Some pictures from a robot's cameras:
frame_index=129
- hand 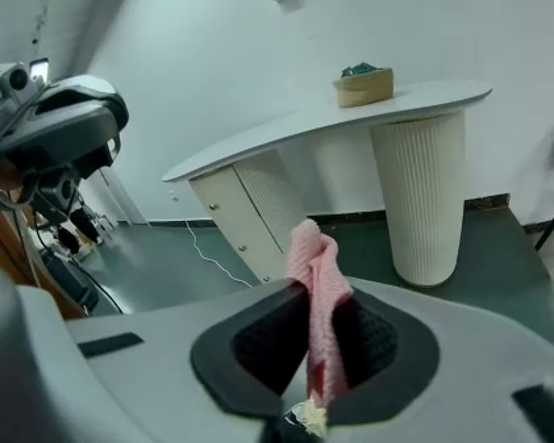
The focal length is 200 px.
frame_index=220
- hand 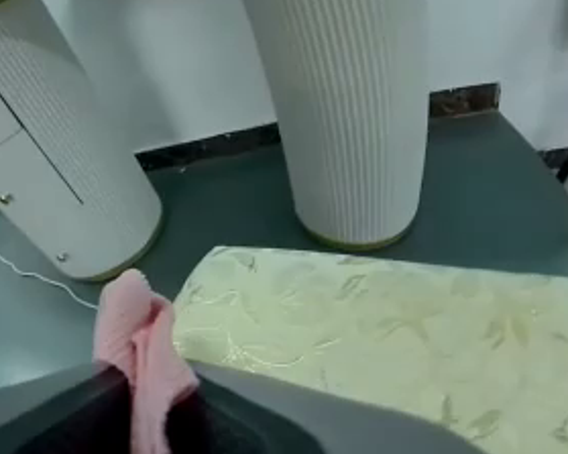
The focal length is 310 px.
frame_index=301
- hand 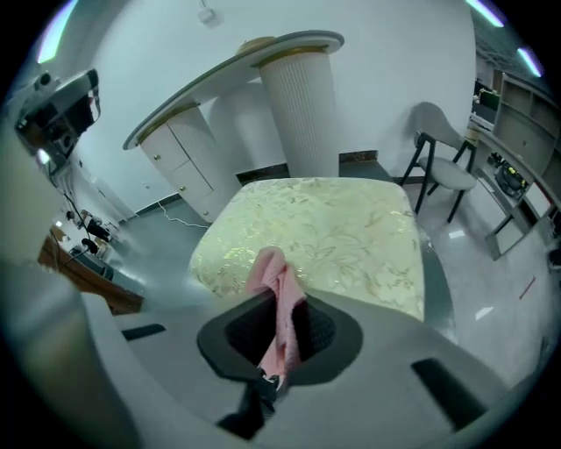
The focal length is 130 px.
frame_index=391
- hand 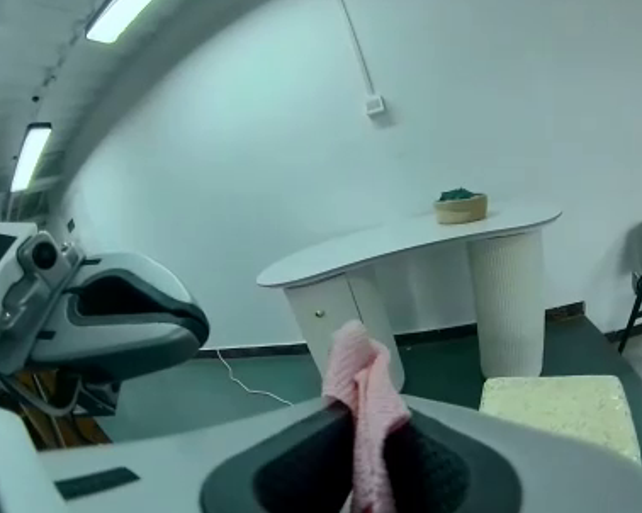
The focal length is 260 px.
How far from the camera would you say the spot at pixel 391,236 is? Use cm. Roughly 97.6cm
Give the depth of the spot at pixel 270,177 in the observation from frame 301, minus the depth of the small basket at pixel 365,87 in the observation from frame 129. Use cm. 76.5cm
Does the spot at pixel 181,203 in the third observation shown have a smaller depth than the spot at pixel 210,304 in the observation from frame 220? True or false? False
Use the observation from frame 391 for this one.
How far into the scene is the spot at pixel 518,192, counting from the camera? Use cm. Roughly 99.7cm
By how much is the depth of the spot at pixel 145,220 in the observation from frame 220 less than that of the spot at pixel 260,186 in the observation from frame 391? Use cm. 70.3cm
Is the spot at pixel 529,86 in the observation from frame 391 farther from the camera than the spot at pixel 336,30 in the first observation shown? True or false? True
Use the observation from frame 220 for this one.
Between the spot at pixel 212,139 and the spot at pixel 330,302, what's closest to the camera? The spot at pixel 330,302
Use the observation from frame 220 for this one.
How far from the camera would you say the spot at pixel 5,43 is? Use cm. Roughly 33.2cm
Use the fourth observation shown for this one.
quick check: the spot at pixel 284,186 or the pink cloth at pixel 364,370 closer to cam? The pink cloth at pixel 364,370
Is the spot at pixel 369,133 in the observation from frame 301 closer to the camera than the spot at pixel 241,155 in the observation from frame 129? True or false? False
